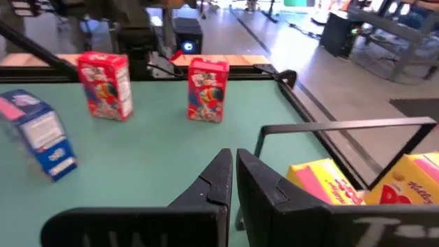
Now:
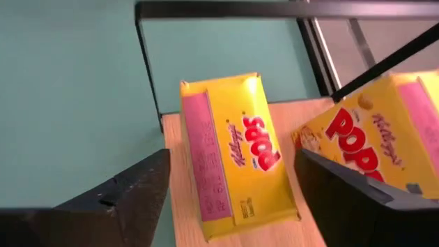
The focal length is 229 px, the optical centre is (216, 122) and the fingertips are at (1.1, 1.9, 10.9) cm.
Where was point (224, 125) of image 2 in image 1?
[325, 183]
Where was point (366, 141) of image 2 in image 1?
[411, 203]
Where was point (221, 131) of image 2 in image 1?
[325, 186]
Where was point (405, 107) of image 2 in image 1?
[426, 173]
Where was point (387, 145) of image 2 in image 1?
[427, 201]
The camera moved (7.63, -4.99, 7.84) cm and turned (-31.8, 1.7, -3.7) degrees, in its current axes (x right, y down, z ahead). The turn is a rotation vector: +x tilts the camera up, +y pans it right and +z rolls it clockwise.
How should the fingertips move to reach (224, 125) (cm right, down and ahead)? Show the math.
In image 1: (325, 183)
Lens distortion: small
Corrected for the turn = (325, 183) rotated by (31.8, -1.7, 3.7) degrees = (317, 59)
Parallax in x = 317 - 224 = 93 px
Pixels from centre = 317 - 216 = 101 px
Depth = (focal length · move right - pixels from centre · move ahead) / parallax = (229 · 7.63 - 101 · 7.84) / 93 = (1747.27 - 791.84) / 93 = 955.43 / 93 = 10.3 cm
Right of the camera = (x - centre x) · depth / focal length = (224 - 216) · 10.3 / 229 = 0.4 cm
Down from the camera = (y - centre y) · depth / focal length = (125 - 122) · 10.3 / 229 = 0.1 cm
Offset = (right, down, depth) - fingertips = (0.4, 0.1, 10.3) - (1.1, 1.9, 10.9) = (-0.7, -1.8, -0.6) cm
Between the fingers? maybe
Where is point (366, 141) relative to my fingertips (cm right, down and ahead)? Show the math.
In image 1: (411, 203)
Lens distortion: small
Corrected for the turn = (411, 203) rotated by (31.8, -1.7, 3.7) degrees = (390, 83)
Parallax in y = 83 - 141 = -58 px
Pixels from centre = 83 - 122 = -39 px
Depth = (focal length · move down - pixels from centre · move ahead) / parallax = (229 · (-4.99) - (-39) · 7.84) / (-58) = (-1142.71 - (-305.76)) / (-58) = -836.95 / (-58) = 14.4 cm
Right of the camera = (x - centre x) · depth / focal length = (366 - 216) · 14.4 / 229 = 9.4 cm
Down from the camera = (y - centre y) · depth / focal length = (141 - 122) · 14.4 / 229 = 1.2 cm
Offset = (right, down, depth) - fingertips = (9.4, 1.2, 14.4) - (1.1, 1.9, 10.9) = (8.3, -0.7, 3.5) cm
Between the fingers? no
